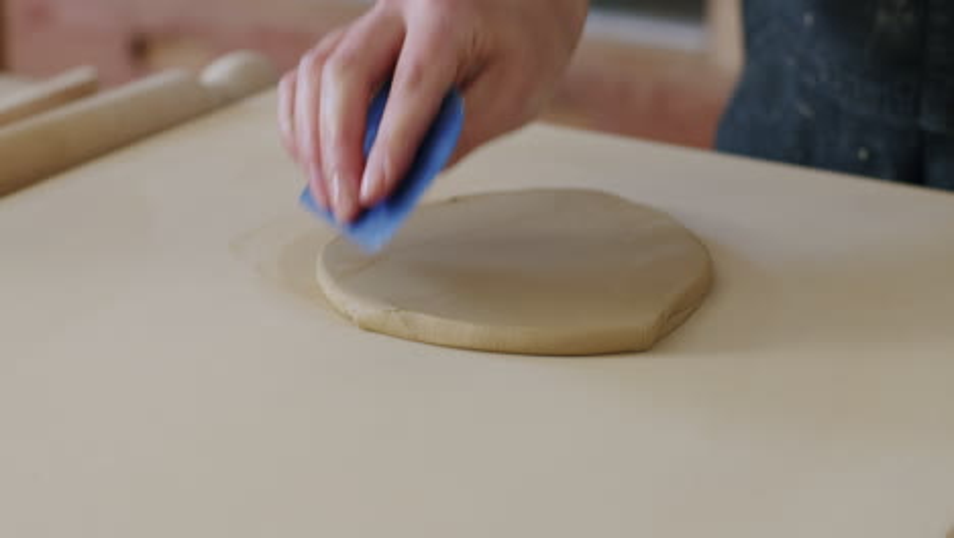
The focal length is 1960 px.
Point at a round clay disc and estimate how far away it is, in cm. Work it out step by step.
Pixel: (526, 276)
Edge pixels: (319, 280), (710, 272)
Span in pixels = sqrt((710 - 319)^2 + (280 - 272)^2) = 391 px
Actual span: about 19.1 cm
Depth = focal length * actual span / span in pixels = 1960 * 19.1 / 391 = 95.7 cm
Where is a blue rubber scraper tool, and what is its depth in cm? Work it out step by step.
Pixel: (410, 184)
Edge pixels: (349, 239), (459, 94)
Span in pixels = sqrt((459 - 349)^2 + (239 - 94)^2) = 182 px
Actual span: about 8.5 cm
Depth = focal length * actual span / span in pixels = 1960 * 8.5 / 182 = 91.5 cm
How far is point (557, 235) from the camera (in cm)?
100.1
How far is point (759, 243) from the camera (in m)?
1.011
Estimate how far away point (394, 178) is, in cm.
91.5
